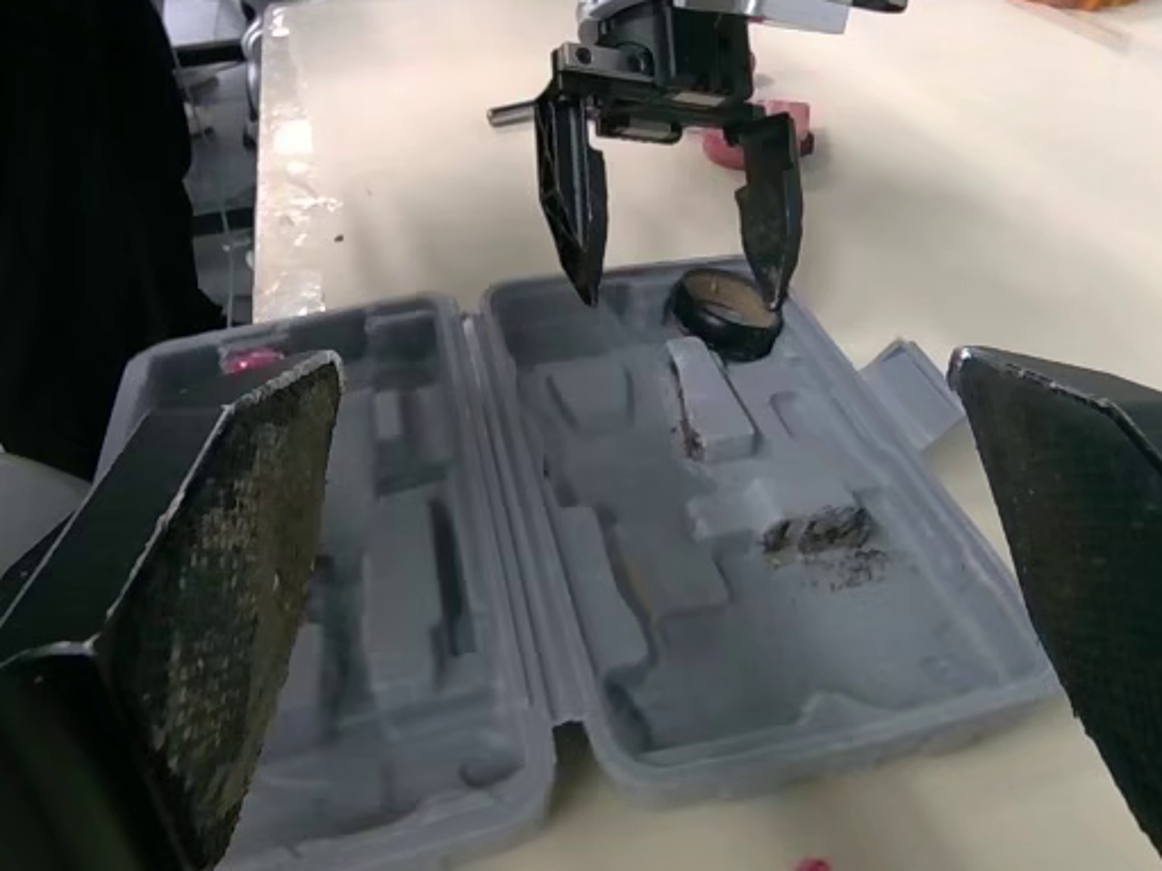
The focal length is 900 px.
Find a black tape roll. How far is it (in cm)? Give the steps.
Location: (721, 308)
Edges: (680, 278), (772, 345)
Apparent size = √((772 − 680)² + (345 − 278)²) = 114 px
Physical size ≈ 4.3 cm
Depth = focal length × physical size / apparent size = 900 × 4.3 / 114 = 33.9 cm
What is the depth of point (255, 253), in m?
0.43
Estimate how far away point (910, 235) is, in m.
0.40
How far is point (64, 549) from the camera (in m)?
0.06
